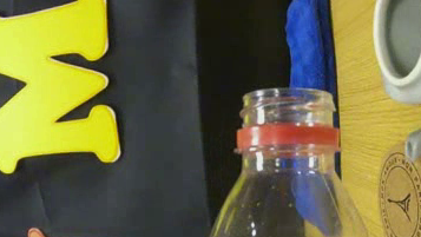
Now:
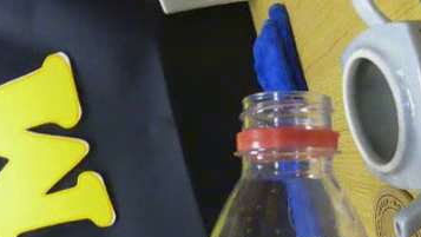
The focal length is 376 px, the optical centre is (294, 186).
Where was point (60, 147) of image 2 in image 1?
[79, 78]
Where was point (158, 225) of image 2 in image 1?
[160, 168]
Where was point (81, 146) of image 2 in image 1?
[101, 80]
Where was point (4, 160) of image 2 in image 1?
[21, 84]
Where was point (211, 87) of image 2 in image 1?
[239, 41]
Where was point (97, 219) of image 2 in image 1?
[101, 154]
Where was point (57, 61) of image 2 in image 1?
out of view
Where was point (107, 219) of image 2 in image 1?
[112, 155]
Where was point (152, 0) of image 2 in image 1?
out of view
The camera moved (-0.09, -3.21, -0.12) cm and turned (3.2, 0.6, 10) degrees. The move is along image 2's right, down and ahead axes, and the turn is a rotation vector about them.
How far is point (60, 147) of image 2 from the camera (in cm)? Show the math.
Same point in image 1: (79, 78)
Lens distortion: too large to triangulate
Depth: about 53.9 cm
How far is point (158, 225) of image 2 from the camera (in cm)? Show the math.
Same point in image 1: (160, 168)
Lens distortion: too large to triangulate
Depth: about 59.1 cm
